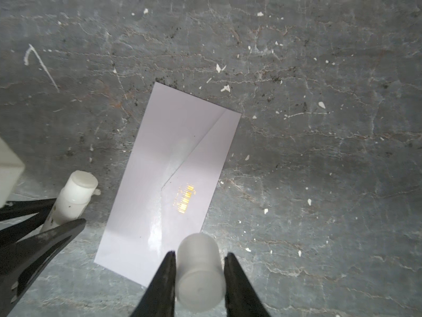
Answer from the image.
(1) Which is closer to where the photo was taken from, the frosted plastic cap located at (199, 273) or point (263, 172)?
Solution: Closer: the frosted plastic cap located at (199, 273)
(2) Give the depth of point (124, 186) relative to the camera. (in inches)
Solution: Roughly 8.3 inches from the viewpoint.
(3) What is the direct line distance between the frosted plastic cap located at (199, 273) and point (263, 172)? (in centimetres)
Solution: Roughly 15.4 centimetres in a straight line.
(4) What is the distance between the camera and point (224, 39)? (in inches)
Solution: About 8.4 inches.
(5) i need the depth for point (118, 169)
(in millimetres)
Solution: 212 millimetres, roughly.
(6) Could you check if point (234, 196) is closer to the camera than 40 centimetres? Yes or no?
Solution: Yes.
